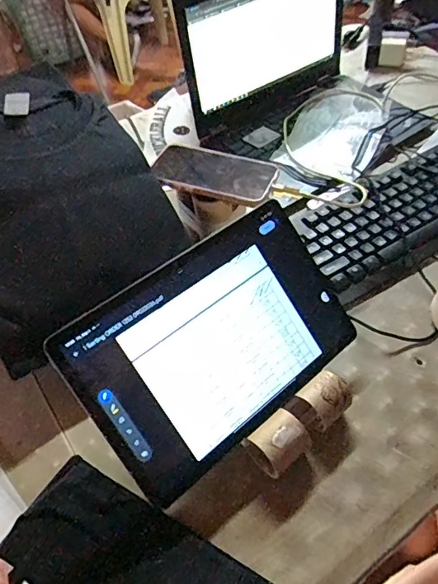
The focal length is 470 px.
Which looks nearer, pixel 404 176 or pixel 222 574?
pixel 222 574

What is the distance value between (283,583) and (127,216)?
367 millimetres

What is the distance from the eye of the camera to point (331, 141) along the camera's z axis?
28.71 inches

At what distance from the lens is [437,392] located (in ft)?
1.542

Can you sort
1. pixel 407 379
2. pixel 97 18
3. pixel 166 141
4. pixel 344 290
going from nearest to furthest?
pixel 407 379, pixel 344 290, pixel 166 141, pixel 97 18

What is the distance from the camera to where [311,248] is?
58.3 cm

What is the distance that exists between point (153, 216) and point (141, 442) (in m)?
0.241

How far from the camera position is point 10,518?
0.419m

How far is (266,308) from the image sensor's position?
442 millimetres

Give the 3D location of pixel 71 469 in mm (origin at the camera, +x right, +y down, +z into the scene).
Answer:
(-131, 157, 423)

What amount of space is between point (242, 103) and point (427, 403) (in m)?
0.548

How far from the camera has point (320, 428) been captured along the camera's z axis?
17.25 inches

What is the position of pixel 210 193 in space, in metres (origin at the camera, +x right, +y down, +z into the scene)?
(-0.009, -0.112, 0.531)

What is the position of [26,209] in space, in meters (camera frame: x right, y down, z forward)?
(-0.194, -0.083, 0.480)

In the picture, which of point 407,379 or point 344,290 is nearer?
point 407,379

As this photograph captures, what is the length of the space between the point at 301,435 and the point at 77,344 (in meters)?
0.204

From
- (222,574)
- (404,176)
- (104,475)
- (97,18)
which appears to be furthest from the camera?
(97,18)

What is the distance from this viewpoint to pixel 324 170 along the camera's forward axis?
0.685 metres

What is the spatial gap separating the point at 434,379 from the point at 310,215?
0.256m

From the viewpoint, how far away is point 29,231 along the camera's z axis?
47.5 centimetres

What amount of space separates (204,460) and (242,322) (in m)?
0.123

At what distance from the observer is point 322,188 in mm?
683

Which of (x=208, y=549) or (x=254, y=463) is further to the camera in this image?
(x=254, y=463)
